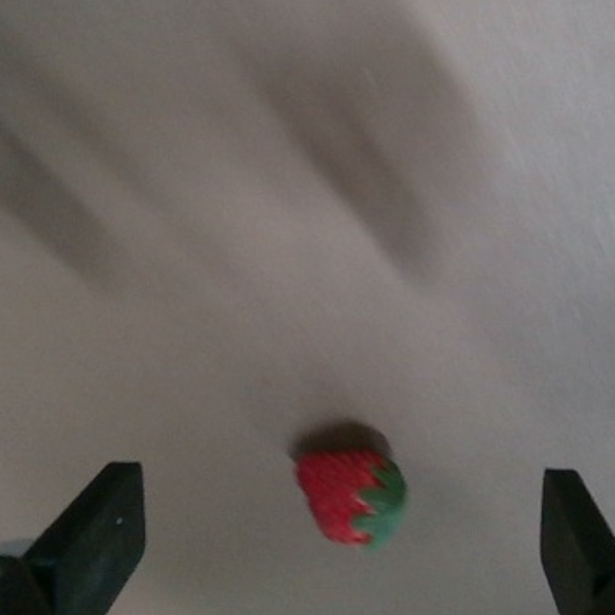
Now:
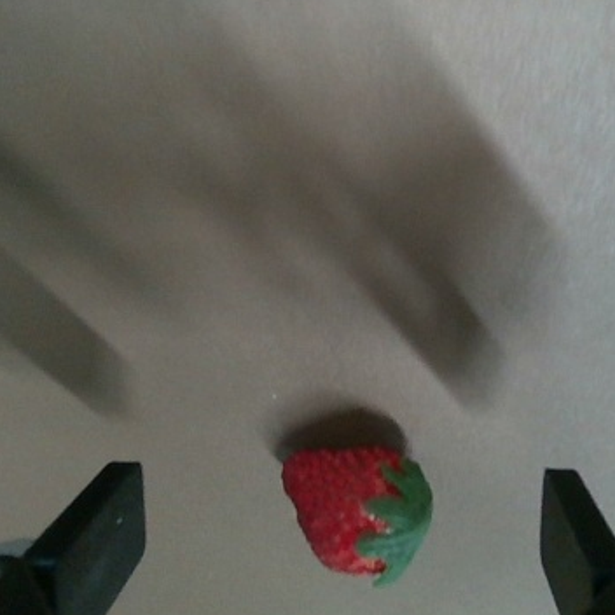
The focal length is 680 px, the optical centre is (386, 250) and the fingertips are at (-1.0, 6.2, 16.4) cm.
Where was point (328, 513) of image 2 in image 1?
[329, 499]
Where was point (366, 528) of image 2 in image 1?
[358, 510]
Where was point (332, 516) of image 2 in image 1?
[333, 501]
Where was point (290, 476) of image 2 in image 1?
[301, 471]
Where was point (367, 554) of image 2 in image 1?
[359, 529]
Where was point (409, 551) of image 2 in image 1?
[390, 527]
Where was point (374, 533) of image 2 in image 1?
[364, 514]
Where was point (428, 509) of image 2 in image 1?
[404, 497]
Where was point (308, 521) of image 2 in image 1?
[314, 504]
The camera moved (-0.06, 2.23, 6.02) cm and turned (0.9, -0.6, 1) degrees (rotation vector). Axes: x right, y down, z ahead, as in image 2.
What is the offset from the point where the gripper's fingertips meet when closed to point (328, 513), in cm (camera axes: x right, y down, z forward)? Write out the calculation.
Same point in image 1: (329, 499)
Lens distortion: small, but the point shifts too little to triangulate reliably
Estimated depth ≈ 16.3 cm
Right of the camera = (x - centre x) × depth / focal length = (328 - 386) × 16.3 / 680 = -1.4 cm
Down from the camera = (y - centre y) × depth / focal length = (513 - 250) × 16.3 / 680 = 6.3 cm
Offset = (right, down, depth) - fingertips = (-1.4, 6.3, 16.3) - (-1.0, 6.2, 16.4) = (-0.4, 0.1, -0.1) cm
If I closed now, would that point be between the fingertips? yes
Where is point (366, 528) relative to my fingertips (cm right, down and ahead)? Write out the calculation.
Same point in image 1: (358, 510)
Lens distortion: small
Without the rotation = (358, 510) rotated by (-0.9, 0.6, -1) degrees = (370, 523)
Disparity in y = 523 - 528 = -5 px, too small to triangulate
Estimated depth ≈ 16.1 cm
Right of the camera = (x - centre x) × depth / focal length = (366 - 386) × 16.1 / 680 = -0.5 cm
Down from the camera = (y - centre y) × depth / focal length = (528 - 250) × 16.1 / 680 = 6.6 cm
Offset = (right, down, depth) - fingertips = (-0.5, 6.6, 16.1) - (-1.0, 6.2, 16.4) = (0.5, 0.4, -0.3) cm
If I closed now, would that point be between the fingertips? yes
